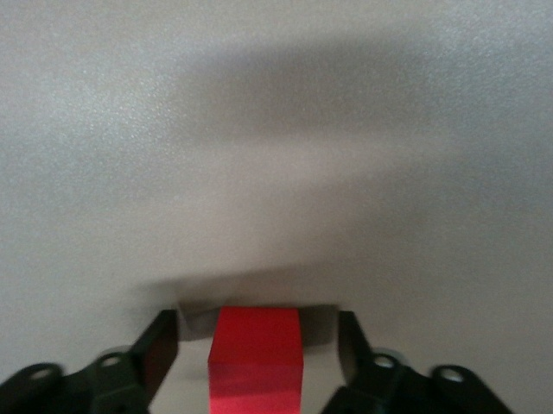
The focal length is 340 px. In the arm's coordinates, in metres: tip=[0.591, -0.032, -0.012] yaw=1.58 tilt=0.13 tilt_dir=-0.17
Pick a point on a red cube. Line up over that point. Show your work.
Red cube: at (257, 354)
Spot straight below the gripper: (258, 337)
Error right in the picture ≈ 0.003 m
Error up in the picture ≈ 0.015 m, after correcting for the viewing angle (in raw pixels, the point is below the landing spot)
Picture right, in the arm's axes = (cos(yaw), sin(yaw)) = (cos(1.58), sin(1.58)) = (-0.009, 1.000)
Picture up, in the arm's axes = (-sin(yaw), cos(yaw)) = (-1.000, -0.009)
Move = error right · picture right + error up · picture up = 0.003 · (-0.009, 1.000) + 0.015 · (-1.000, -0.009) = (-0.015, 0.003) m
New position = tip + move = (0.591, -0.032) + (-0.015, 0.003) = (0.576, -0.029) m
Distance to move = √((-0.015)² + 0.003²) = 0.015 m
Lined up already (within 0.02 m)? 0.015 < 0.02, so yes
